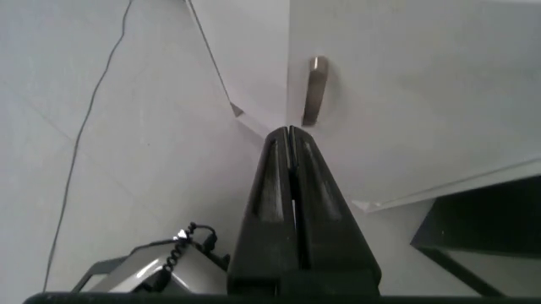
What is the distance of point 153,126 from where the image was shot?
1.164 metres

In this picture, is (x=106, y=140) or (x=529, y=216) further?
(x=106, y=140)

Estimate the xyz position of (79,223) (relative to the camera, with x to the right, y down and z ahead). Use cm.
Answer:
(-73.3, 28.1, 106.6)

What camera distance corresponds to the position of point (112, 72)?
4.191 feet

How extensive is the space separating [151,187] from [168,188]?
71 millimetres

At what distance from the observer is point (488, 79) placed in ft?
0.763

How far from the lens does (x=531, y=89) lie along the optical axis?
0.710 feet

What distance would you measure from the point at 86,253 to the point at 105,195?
0.221m

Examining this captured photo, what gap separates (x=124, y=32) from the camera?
4.334 ft

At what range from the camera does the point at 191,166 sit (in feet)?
3.568

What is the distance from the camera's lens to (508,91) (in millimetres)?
230

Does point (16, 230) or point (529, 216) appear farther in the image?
point (16, 230)

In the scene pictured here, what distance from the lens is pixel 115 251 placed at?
1.011 m

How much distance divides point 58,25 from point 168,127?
0.868m

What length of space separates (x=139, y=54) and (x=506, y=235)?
144.3cm

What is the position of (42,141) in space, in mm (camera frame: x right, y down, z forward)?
(-971, -42, 1179)

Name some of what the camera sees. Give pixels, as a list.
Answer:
- handle (314, 89)
